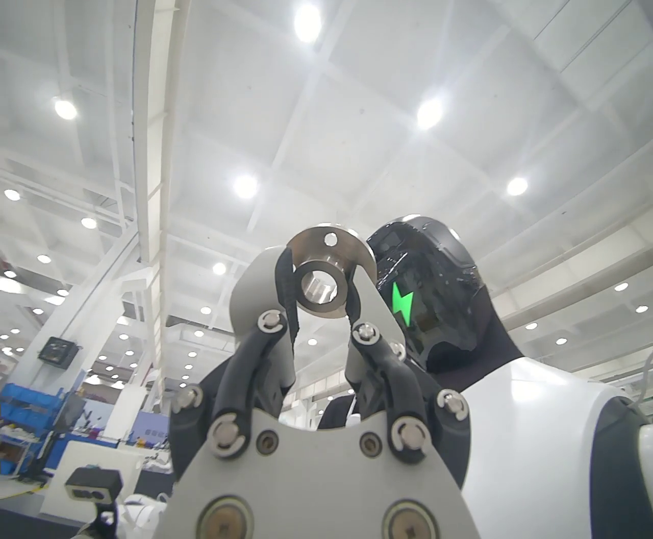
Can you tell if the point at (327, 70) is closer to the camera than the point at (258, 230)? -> Yes.
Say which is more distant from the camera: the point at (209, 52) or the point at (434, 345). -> The point at (209, 52).
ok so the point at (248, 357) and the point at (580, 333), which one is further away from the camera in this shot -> The point at (580, 333).
